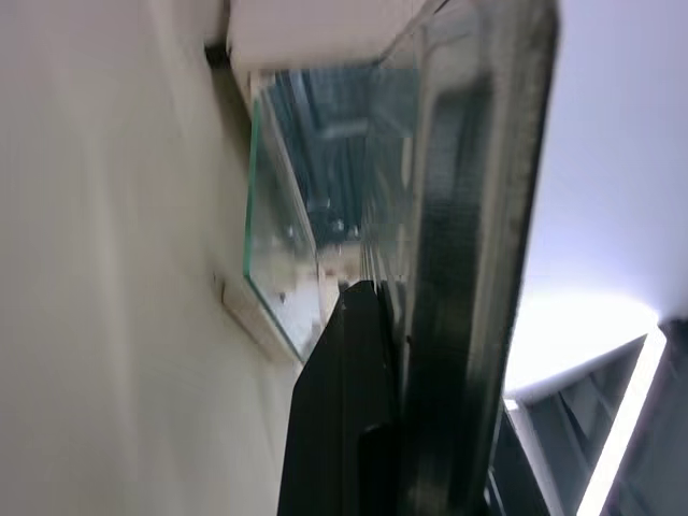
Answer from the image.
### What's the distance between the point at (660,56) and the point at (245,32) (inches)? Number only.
33.8

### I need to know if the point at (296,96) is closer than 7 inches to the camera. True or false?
false

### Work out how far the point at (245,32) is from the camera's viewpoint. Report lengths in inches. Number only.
10.8

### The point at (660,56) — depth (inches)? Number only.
30.7

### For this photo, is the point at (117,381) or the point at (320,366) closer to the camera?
point at (320,366)

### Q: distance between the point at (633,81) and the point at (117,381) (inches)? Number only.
38.7

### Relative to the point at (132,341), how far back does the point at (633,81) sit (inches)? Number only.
25.9

